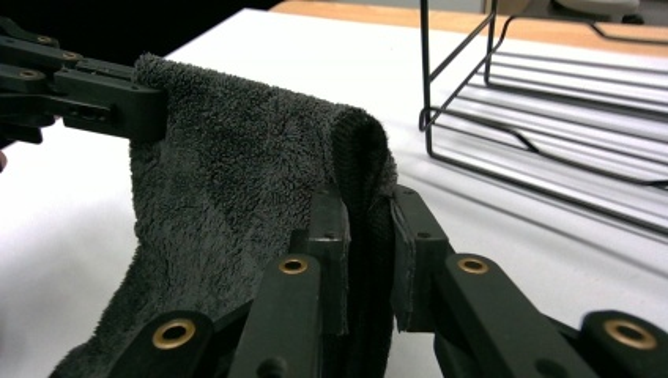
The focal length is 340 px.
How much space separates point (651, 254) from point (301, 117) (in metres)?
0.20

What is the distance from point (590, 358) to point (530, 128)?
24.9 centimetres

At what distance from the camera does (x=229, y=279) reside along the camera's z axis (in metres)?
0.15

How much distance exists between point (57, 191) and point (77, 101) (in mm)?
270

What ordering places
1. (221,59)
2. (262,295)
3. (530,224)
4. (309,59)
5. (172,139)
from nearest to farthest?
(262,295) < (172,139) < (530,224) < (309,59) < (221,59)

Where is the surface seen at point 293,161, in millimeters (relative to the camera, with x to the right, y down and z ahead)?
(-13, -9, 117)

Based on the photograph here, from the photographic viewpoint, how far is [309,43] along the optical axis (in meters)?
0.45

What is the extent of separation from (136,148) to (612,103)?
328mm

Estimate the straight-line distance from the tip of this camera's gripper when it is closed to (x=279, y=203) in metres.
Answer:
0.03

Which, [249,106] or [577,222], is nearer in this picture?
[249,106]

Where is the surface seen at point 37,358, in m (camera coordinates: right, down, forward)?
(-0.189, 0.108, 0.217)

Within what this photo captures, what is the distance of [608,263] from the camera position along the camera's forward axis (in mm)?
184

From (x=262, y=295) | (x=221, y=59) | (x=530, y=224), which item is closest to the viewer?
(x=262, y=295)

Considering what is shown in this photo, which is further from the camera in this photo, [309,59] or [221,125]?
[309,59]

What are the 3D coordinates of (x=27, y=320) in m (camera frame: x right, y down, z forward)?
(-0.215, 0.093, 0.239)

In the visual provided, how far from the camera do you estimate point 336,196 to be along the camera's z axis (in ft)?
0.32

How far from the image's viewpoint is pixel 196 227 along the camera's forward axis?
6.33 inches

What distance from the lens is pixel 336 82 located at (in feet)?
1.22

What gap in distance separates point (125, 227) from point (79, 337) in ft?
0.30

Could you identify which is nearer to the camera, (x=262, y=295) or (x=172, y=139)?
(x=262, y=295)

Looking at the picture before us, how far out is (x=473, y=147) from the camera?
0.26m

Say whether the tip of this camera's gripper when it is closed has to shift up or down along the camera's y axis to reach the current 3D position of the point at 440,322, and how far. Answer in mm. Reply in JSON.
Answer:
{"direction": "down", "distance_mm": 23}

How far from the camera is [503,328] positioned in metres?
0.05

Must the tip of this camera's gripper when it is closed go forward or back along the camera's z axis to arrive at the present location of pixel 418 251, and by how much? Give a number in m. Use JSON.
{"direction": "back", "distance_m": 0.036}

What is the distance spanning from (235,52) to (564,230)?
1.481 feet

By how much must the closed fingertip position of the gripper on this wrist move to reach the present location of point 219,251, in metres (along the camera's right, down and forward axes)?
(-0.060, 0.021, 0.040)

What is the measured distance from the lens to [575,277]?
182mm
